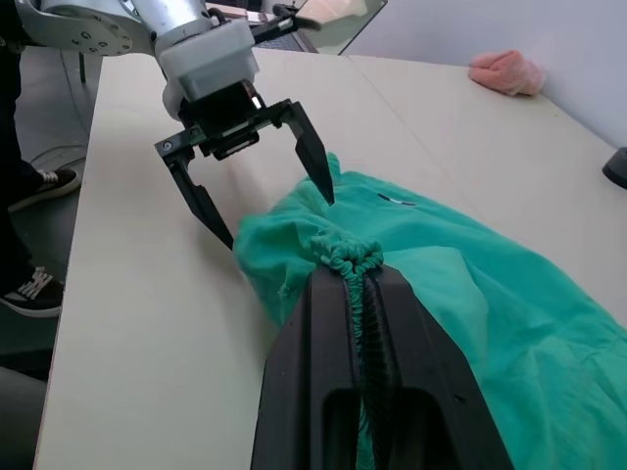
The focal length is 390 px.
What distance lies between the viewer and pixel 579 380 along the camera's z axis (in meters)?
0.244

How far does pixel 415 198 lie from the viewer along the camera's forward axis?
1.221 feet

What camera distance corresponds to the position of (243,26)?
8.34 inches

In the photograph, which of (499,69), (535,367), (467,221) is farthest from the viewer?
(499,69)

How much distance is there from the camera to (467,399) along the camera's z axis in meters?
0.061

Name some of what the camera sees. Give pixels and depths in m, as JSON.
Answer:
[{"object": "gathered waistband", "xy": [351, 258], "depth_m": 0.092}]

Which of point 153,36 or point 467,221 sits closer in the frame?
point 153,36

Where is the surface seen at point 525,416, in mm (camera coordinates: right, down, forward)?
(126, 106, 221)

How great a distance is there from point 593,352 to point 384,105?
414 mm

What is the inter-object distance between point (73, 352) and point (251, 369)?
0.351ft

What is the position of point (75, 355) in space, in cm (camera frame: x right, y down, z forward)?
(-13.9, 7.3, 22.9)

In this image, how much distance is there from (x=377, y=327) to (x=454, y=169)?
454 millimetres

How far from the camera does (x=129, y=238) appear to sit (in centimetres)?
29.2

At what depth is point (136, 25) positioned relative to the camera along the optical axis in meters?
0.260

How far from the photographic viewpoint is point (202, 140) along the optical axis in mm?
252

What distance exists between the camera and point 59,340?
9.17 inches

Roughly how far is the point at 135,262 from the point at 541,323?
30.0 cm
